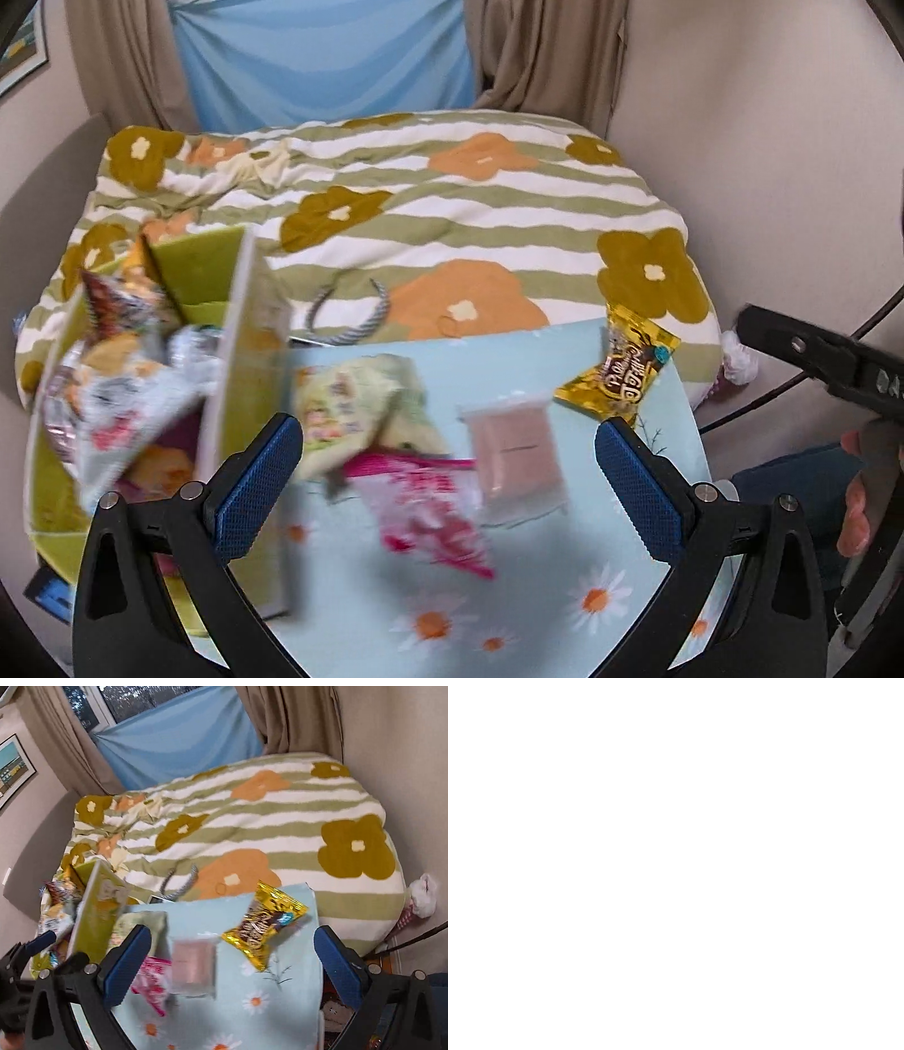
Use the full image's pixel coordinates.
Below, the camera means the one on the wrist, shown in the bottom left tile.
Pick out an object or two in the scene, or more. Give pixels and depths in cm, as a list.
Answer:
- pale pink wrapped block [193,965]: 26.5 cm
- bed [262,834]: 67.6 cm
- gold foil candy bag [264,925]: 25.8 cm
- daisy-print counter [262,1028]: 20.1 cm

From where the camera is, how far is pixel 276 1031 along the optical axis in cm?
19.3

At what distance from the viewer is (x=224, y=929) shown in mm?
322

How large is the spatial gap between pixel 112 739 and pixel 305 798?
4.932 ft

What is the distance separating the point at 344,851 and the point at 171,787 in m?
1.006

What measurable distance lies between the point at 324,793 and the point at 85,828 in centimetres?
144.0

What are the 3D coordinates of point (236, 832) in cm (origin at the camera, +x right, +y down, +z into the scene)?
(4.7, -13.7, 72.6)

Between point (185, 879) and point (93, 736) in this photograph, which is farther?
point (93, 736)

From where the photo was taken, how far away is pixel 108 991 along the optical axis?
57 millimetres

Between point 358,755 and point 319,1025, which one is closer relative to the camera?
point 319,1025

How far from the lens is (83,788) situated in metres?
1.248

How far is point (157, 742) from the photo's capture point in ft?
3.877

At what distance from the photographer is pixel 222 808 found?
820 millimetres

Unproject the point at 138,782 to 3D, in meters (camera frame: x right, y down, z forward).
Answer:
(-0.747, -0.745, 1.445)

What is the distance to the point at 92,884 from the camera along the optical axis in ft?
1.059

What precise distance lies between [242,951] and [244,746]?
1.408 metres

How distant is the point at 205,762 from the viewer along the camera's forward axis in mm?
1341

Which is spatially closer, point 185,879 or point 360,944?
point 360,944
